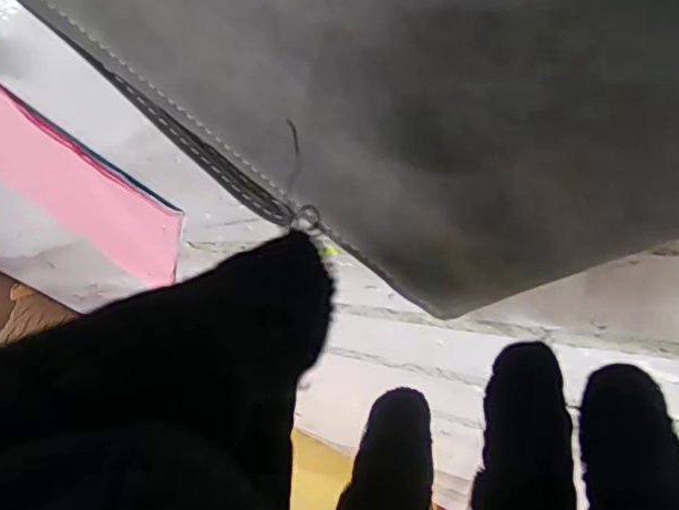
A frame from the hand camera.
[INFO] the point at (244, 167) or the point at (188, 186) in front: The point at (244, 167).
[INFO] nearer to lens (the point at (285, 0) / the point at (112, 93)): The point at (285, 0).
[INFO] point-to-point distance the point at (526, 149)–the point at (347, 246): 7.8 cm.
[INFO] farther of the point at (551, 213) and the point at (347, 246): The point at (347, 246).
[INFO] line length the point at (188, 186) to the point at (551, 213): 14.5 cm.
